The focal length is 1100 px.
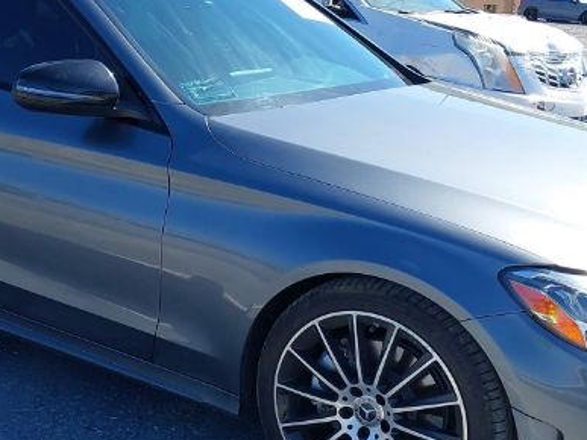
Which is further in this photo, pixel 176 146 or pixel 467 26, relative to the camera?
pixel 467 26

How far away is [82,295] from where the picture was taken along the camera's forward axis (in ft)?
12.7

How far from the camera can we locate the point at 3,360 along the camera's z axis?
4553 millimetres

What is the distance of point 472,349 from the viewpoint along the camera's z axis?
10.3 ft

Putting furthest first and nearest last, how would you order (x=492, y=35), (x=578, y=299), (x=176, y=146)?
(x=492, y=35), (x=176, y=146), (x=578, y=299)

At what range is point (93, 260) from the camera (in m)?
3.80

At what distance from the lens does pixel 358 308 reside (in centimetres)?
331

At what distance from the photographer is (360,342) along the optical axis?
335 cm

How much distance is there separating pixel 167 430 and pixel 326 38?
6.02 feet

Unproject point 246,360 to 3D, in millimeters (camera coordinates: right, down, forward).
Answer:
(-154, 460, 3584)

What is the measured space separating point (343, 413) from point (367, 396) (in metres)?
0.11

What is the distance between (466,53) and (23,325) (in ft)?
20.2

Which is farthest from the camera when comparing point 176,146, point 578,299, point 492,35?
point 492,35

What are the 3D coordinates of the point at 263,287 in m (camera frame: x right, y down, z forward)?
(-0.10, 0.21, 3.46)

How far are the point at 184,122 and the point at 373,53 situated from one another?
1.49 metres

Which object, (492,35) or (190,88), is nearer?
(190,88)

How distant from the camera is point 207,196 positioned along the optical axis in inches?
140

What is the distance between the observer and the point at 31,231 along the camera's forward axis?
3.95m

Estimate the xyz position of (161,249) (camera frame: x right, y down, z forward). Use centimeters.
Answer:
(-44, 10, 364)

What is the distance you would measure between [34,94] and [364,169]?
1143 millimetres

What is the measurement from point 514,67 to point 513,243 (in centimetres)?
664

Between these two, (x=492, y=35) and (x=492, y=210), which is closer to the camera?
(x=492, y=210)

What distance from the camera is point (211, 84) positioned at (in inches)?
156
